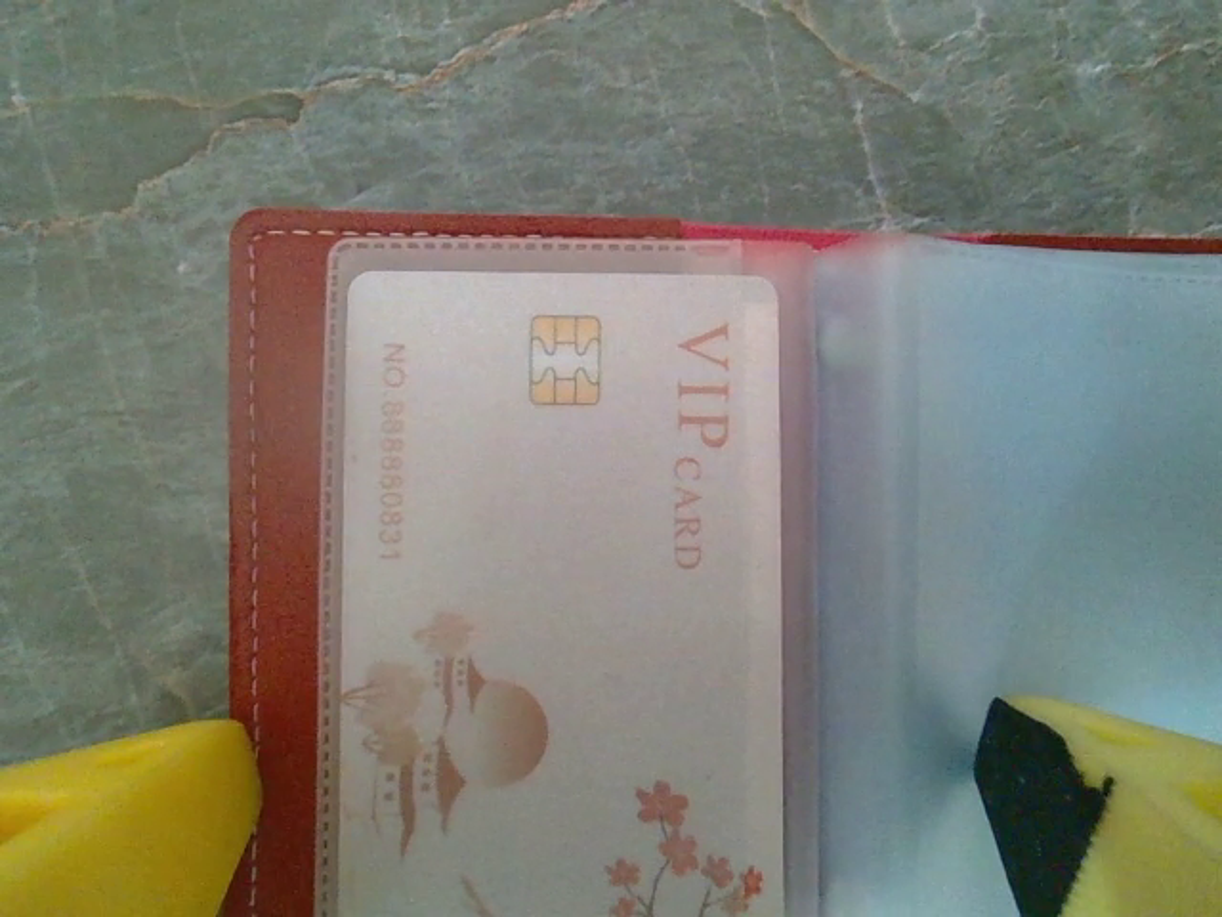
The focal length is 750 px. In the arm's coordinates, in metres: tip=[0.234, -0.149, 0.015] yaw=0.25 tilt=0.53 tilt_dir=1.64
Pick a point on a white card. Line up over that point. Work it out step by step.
White card: at (558, 553)
Spot straight below the gripper: (610, 737)
Error right in the image ≈ -0.006 m
Error up in the image ≈ 0.023 m
Image right, in the arm's axes = (cos(yaw), sin(yaw)) = (cos(0.25), sin(0.25)) = (0.969, 0.247)
Image up, in the arm's axes = (-sin(yaw), cos(yaw)) = (-0.247, 0.969)
Move = error right × image right + error up × image up = -0.006 × (0.969, 0.247) + 0.023 × (-0.247, 0.969) = (-0.011, 0.021) m
Target = tip + move = (0.234, -0.149) + (-0.011, 0.021) = (0.223, -0.128) m
Distance to move = √((-0.011)² + 0.021²) = 0.024 m
Lined up before moving (within 0.02 m)? 0.024 ≥ 0.02, so no
